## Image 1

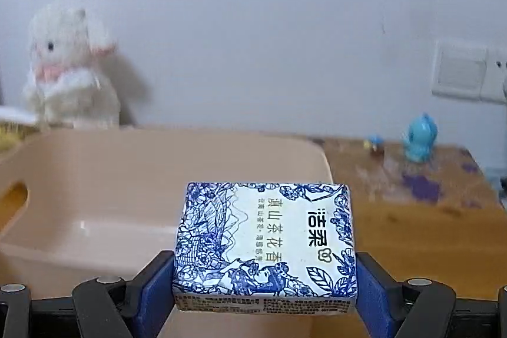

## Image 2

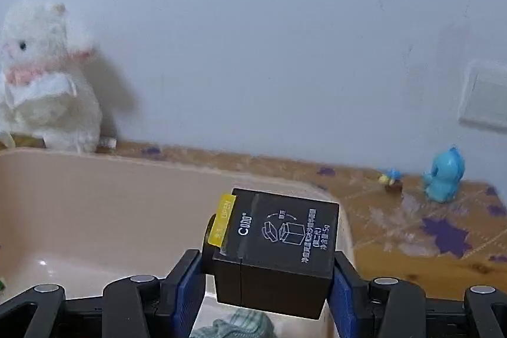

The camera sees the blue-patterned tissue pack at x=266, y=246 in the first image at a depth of 13.4 centimetres.
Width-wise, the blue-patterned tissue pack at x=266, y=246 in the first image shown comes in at 5.6 centimetres.
